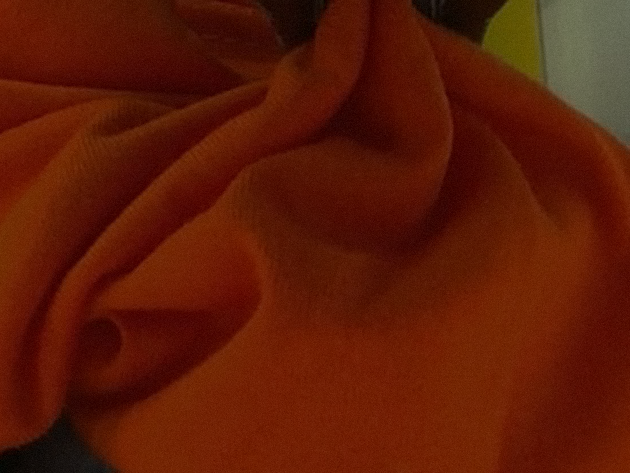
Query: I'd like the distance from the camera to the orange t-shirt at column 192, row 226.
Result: That's 9.9 cm.
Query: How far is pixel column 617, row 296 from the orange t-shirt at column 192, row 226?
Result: I get 5.0 cm.
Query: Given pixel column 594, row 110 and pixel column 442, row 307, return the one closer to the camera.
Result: Pixel column 442, row 307.
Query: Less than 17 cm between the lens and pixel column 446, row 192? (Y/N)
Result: Y
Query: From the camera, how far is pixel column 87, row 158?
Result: The camera is 10.6 cm from pixel column 87, row 158.
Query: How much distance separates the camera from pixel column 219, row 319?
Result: The camera is 10.4 cm from pixel column 219, row 319.
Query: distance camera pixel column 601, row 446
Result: It's 9.9 cm away.
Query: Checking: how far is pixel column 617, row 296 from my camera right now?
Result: I'd say 10.4 cm.
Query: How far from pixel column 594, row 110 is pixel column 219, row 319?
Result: I'd say 11.1 cm.
